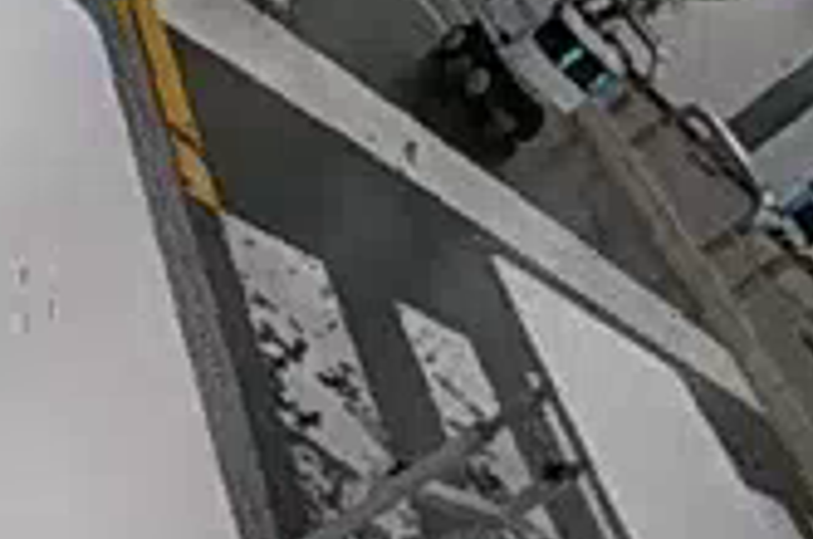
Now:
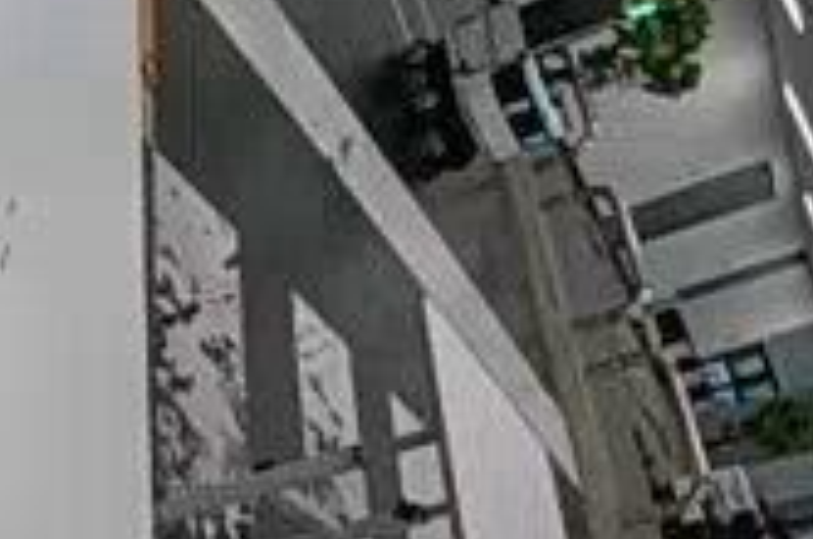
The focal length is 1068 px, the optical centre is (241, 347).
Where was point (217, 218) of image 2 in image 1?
[299, 254]
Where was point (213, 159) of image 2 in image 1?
[280, 202]
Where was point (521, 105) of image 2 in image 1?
[574, 54]
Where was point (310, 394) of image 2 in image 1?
[443, 393]
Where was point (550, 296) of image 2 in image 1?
[670, 229]
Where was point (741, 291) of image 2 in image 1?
out of view
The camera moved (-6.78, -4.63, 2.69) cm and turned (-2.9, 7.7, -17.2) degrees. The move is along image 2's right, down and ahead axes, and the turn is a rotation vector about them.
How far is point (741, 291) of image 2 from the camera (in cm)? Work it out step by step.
In image 1: out of view, so can't triangulate
Depth by eye ≈ 1195.8 cm
